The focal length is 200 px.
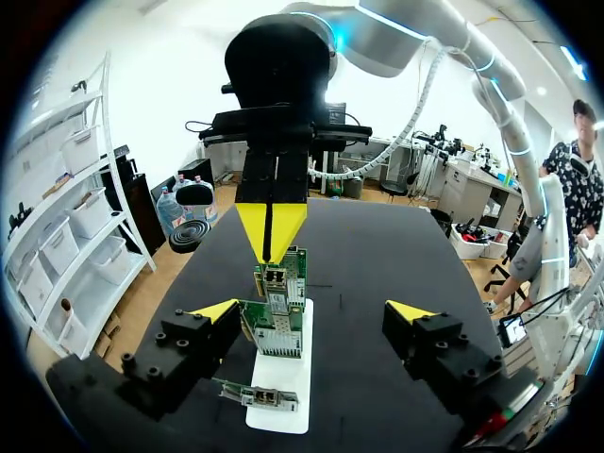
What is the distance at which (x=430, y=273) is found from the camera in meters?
0.39

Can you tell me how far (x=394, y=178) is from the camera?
8.678ft

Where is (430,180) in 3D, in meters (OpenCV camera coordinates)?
(1.697, -0.710, 2.381)

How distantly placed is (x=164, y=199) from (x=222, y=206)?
2.631ft

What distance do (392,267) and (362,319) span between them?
154 millimetres

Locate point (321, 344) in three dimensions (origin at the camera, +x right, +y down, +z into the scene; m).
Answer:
(0.016, 0.174, 0.266)

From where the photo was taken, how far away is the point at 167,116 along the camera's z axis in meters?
1.57

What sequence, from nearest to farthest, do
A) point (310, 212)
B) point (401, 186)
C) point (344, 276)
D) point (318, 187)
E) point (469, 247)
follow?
1. point (344, 276)
2. point (310, 212)
3. point (469, 247)
4. point (401, 186)
5. point (318, 187)

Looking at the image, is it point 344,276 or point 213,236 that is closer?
point 344,276

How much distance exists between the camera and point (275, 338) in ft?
0.65

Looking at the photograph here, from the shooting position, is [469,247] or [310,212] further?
[469,247]

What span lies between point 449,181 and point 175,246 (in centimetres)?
240.8

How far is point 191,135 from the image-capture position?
208.1 cm

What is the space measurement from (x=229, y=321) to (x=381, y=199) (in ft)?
8.62

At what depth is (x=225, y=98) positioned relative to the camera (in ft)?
8.20

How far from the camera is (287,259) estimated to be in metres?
0.22

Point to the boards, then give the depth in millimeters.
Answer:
(278, 320), 173 millimeters

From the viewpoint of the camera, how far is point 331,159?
7.741ft
